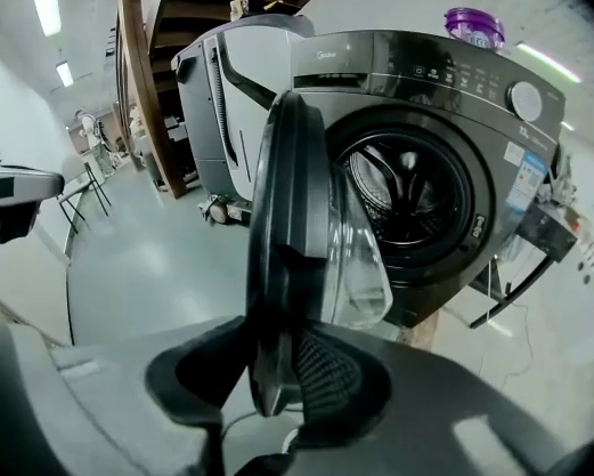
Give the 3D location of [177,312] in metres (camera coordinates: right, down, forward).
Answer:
(-0.550, 0.356, 0.655)

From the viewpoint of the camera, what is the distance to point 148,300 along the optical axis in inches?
26.47

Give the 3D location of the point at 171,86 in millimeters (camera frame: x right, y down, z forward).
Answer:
(-1161, -1493, 1060)

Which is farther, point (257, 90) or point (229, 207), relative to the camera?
point (229, 207)

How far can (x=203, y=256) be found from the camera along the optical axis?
2.960 feet

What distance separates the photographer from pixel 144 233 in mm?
1033

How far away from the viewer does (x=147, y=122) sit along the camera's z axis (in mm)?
865

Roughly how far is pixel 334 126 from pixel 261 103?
0.386m

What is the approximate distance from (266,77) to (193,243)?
3.193ft

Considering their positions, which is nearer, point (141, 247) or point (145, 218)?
point (141, 247)

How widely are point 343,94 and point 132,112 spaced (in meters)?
1.935

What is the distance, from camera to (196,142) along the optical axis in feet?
2.437

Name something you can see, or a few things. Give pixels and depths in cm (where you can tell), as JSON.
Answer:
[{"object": "dark front-loading washing machine", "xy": [475, 126]}, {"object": "grey-and-white machine", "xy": [237, 91], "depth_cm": 51.5}, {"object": "purple bottle", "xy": [473, 23]}]

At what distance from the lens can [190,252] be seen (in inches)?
36.19

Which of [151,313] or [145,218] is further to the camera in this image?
[145,218]

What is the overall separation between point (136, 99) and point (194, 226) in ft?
3.697

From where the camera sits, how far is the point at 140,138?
1063 millimetres

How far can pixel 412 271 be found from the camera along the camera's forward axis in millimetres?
447
